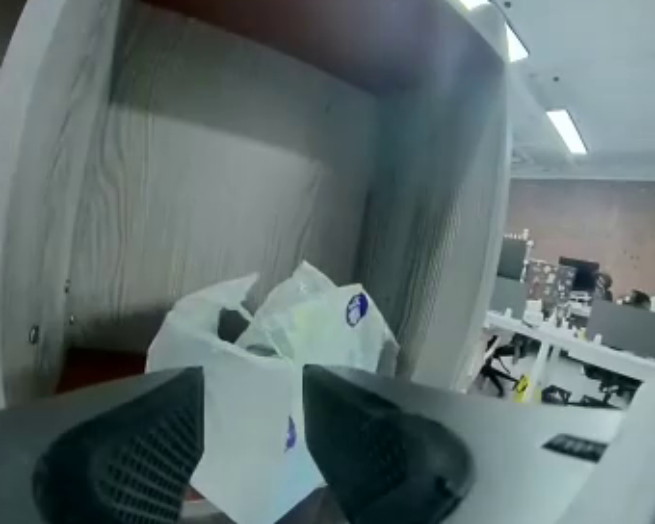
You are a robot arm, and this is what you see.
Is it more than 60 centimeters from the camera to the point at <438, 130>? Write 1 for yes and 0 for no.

0

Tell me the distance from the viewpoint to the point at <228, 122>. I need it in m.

The point at <228, 122> appears at a camera distance of 0.194 meters.

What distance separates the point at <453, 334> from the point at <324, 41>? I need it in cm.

The distance from the point at <453, 334> to the point at <324, 41> is 23.9 centimeters.

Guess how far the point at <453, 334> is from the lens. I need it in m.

Measured from the camera, the point at <453, 334> is 0.212 meters away.

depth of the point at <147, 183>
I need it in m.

Relative to the camera, the point at <147, 183> sits at a depth of 0.170 meters.

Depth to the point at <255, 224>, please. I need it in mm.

The distance between the lens and the point at <255, 224> is 228 millimeters.

